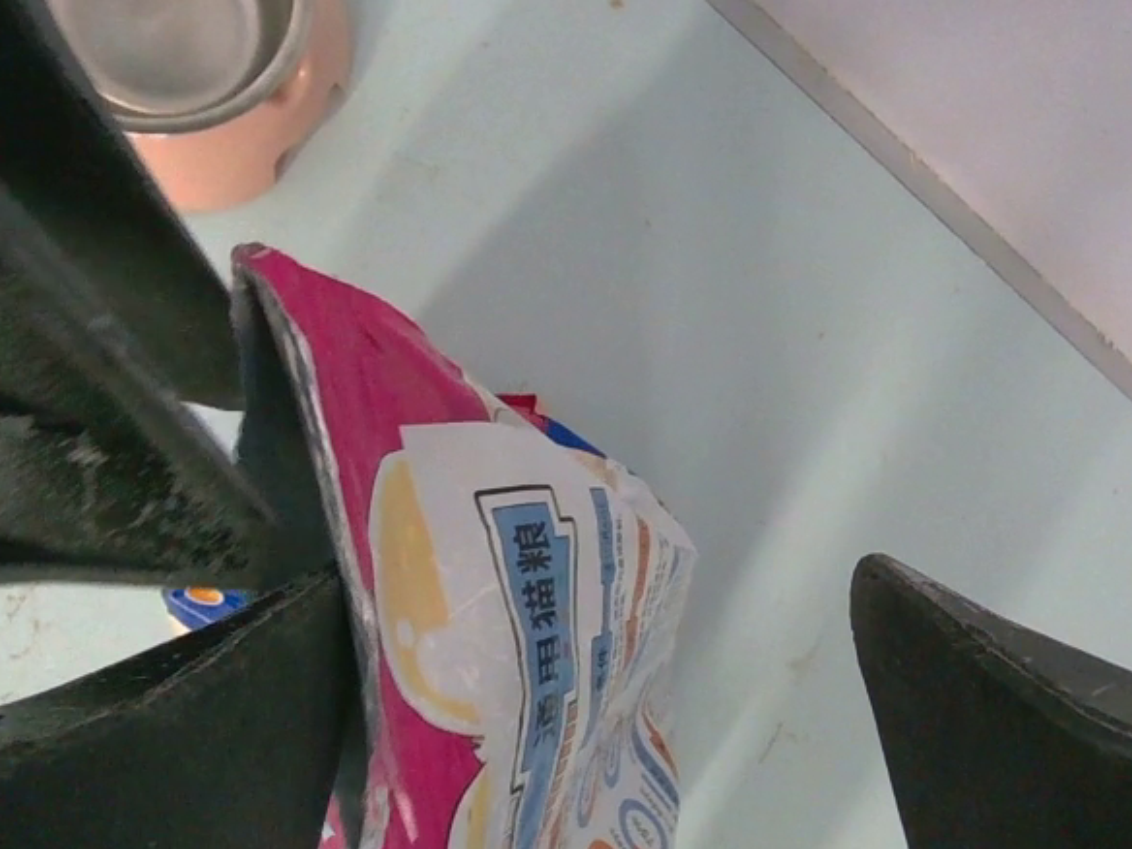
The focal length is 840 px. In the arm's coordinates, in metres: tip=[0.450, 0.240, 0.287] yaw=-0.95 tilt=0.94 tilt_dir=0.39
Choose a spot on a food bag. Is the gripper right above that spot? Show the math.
Food bag: at (514, 551)
Where the gripper would land: (552, 549)
Offset right in the picture ~ -0.010 m
Offset up in the picture ~ 0.000 m
Picture right, in the arm's axes = (cos(yaw), sin(yaw)) = (cos(-0.95), sin(-0.95)) = (0.582, -0.813)
Picture up, in the arm's axes = (-sin(yaw), cos(yaw)) = (0.813, 0.582)
Move = offset right * picture right + offset up * picture up = -0.010 * (0.582, -0.813) + 0.000 * (0.813, 0.582) = (-0.006, 0.008) m
New position = tip + move = (0.450, 0.240) + (-0.006, 0.008) = (0.444, 0.248) m
Length of the move = sqrt((-0.006)**2 + 0.008**2) = 0.010 m
Lined up (within 0.02 m)? 0.010 < 0.02, so yes
